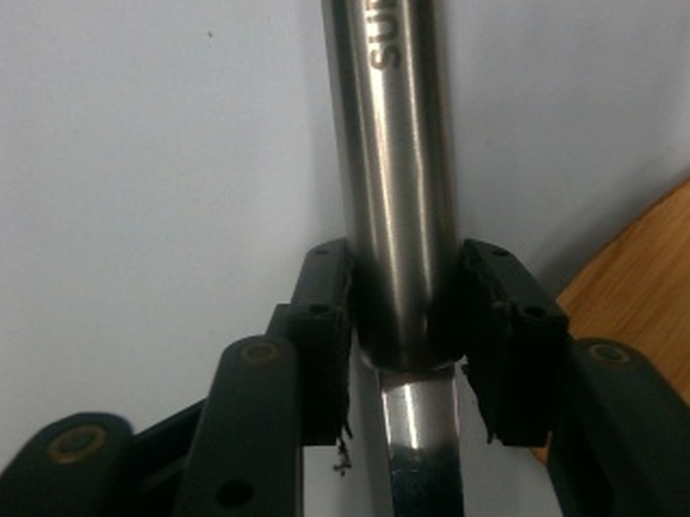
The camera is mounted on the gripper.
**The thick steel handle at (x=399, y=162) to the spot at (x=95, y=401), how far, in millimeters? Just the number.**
136

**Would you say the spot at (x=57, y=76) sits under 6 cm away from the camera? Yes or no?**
no

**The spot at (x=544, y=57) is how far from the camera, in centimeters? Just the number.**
12.1

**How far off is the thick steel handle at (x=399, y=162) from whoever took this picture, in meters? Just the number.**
0.088

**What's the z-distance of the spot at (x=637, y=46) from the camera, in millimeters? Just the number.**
119

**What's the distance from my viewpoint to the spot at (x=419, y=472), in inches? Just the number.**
4.0

